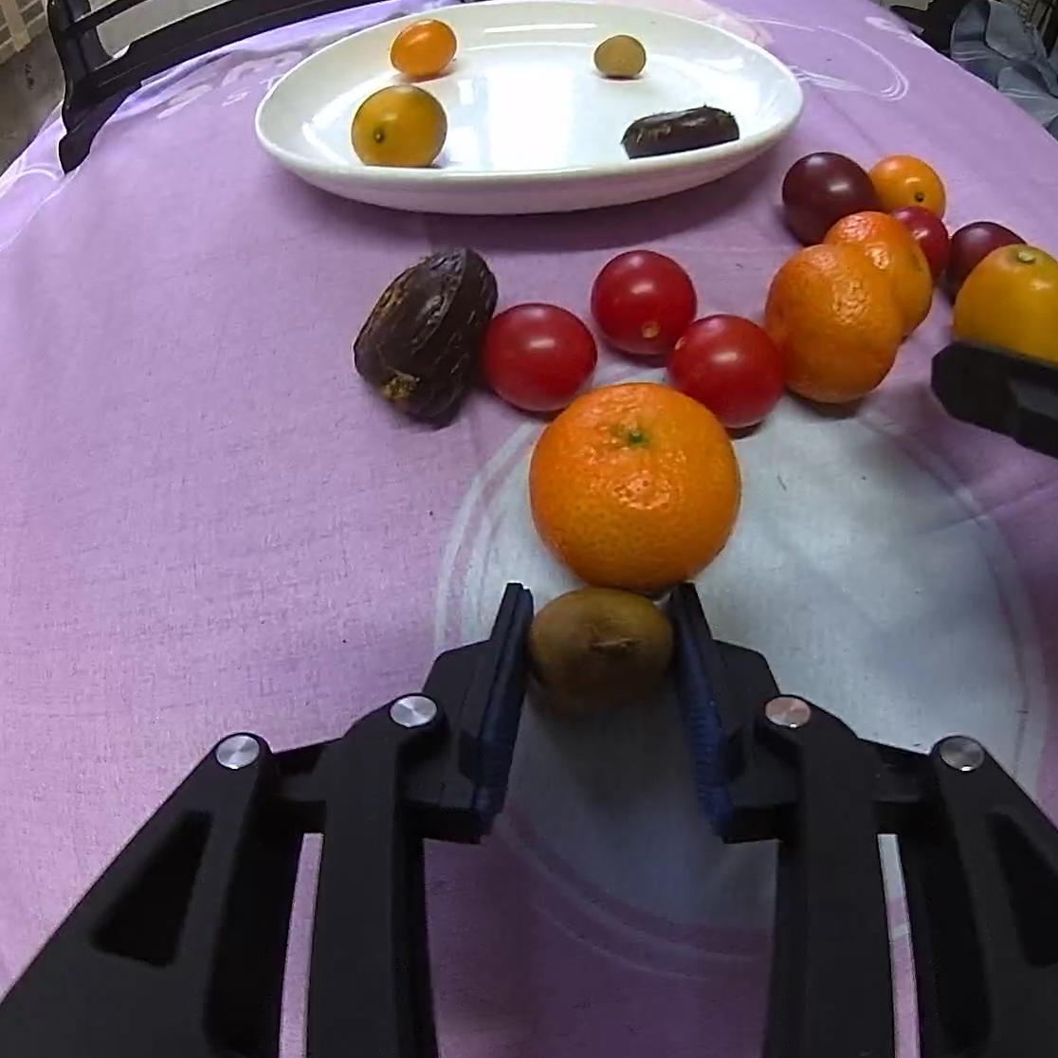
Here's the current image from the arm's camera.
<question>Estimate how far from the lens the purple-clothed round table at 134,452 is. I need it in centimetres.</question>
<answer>14.0 centimeters from the camera.</answer>
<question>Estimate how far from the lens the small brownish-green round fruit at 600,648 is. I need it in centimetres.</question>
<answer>10.1 centimeters from the camera.</answer>
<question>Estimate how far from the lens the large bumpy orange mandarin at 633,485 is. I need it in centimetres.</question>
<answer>10.7 centimeters from the camera.</answer>
